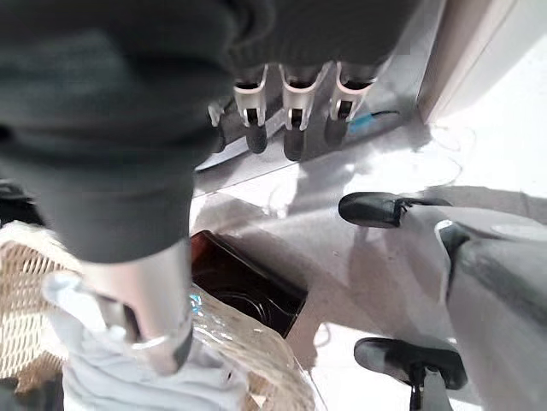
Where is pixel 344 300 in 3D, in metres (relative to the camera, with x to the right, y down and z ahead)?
(0.183, 0.177, 0.586)

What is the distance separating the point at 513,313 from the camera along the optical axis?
0.180m

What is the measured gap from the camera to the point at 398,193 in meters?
0.544

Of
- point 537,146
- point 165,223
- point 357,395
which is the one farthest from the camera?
point 357,395

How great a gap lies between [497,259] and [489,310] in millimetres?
39

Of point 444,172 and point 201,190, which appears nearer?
point 444,172

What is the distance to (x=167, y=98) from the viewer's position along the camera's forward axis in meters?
0.051

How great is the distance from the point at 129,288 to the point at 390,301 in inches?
23.24

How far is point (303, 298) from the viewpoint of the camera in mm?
603

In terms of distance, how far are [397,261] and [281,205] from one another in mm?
266

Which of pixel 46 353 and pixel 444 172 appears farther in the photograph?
pixel 444 172

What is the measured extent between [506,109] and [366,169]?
257mm

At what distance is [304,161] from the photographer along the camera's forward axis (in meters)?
0.592

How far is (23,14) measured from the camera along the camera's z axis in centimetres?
3.8

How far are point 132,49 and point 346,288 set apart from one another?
0.604m

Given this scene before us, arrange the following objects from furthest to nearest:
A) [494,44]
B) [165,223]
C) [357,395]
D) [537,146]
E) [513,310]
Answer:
[357,395], [537,146], [494,44], [513,310], [165,223]

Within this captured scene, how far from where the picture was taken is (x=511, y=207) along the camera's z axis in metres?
0.492

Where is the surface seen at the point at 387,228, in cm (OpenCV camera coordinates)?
(25.1, 1.9, 53.4)

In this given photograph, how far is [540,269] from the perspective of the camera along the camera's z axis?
0.185 meters

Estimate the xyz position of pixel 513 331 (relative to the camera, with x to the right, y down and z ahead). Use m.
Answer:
(0.168, 0.075, 0.178)

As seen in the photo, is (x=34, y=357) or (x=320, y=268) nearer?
(x=34, y=357)

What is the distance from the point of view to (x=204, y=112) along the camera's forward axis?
2.37 inches
